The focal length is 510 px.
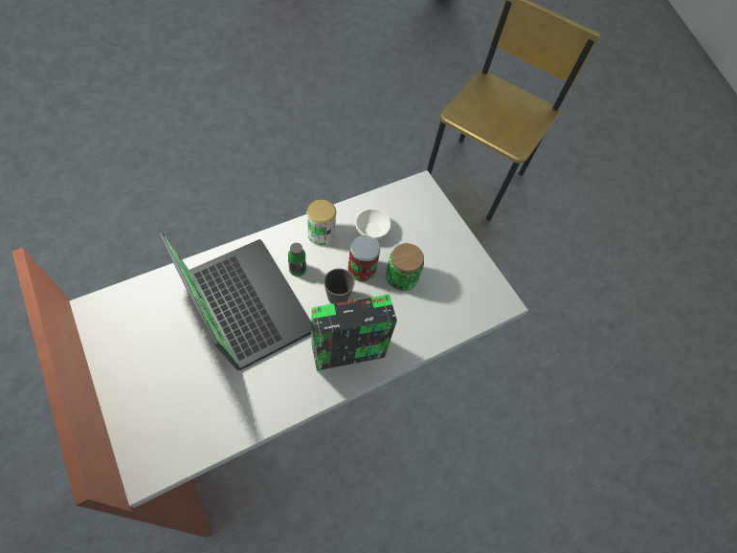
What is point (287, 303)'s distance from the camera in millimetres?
1265

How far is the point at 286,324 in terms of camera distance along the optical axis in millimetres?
1238

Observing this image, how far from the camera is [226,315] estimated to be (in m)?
1.23

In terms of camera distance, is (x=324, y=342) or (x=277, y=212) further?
(x=277, y=212)

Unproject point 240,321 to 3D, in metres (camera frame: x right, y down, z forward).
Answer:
(-0.307, 0.109, 1.229)

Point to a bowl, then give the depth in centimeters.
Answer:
[372, 223], 141.6 centimeters

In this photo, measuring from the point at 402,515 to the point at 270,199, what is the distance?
1569 mm

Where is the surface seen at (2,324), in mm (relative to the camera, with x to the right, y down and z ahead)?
(-1536, 203, 2138)

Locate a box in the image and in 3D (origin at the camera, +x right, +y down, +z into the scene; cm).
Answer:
(351, 331), at (-3.4, 11.2, 103.9)

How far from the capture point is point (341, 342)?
1.08 meters

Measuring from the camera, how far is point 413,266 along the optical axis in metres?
1.24

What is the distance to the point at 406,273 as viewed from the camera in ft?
4.09

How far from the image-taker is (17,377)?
6.687 ft

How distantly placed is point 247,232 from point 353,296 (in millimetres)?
1315

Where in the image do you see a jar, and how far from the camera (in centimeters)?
(405,267), 124.0 centimeters

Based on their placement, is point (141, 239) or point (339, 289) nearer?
point (339, 289)

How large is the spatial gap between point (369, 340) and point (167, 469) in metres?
0.50

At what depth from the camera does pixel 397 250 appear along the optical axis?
126.3 centimetres

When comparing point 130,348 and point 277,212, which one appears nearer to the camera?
point 130,348

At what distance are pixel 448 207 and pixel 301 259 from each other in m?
0.48

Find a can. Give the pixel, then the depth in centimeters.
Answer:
(364, 257), 123.5 centimeters
